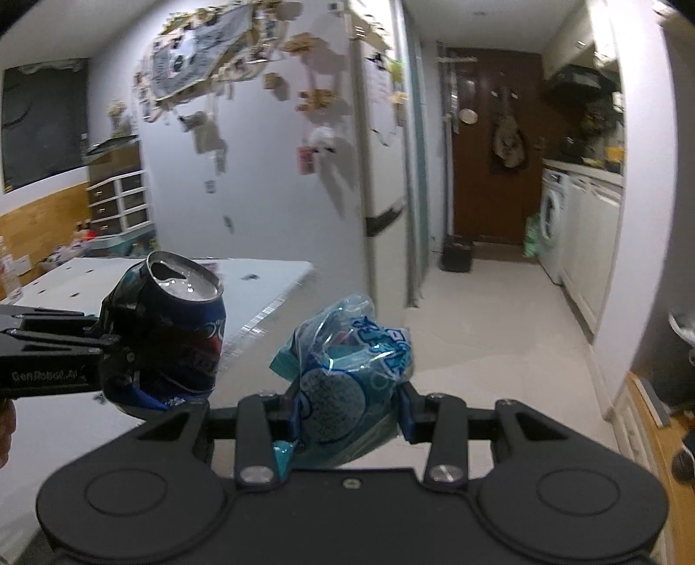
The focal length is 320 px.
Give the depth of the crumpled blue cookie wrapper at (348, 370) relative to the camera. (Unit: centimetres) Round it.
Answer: 11 centimetres
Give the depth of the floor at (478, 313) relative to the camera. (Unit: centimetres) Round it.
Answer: 189 centimetres
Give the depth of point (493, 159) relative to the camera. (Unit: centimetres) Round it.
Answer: 260 centimetres
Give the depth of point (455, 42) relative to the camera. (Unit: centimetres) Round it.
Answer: 209 centimetres
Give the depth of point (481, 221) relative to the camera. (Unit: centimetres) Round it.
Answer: 289 centimetres
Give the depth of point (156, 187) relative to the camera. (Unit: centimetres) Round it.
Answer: 135 centimetres
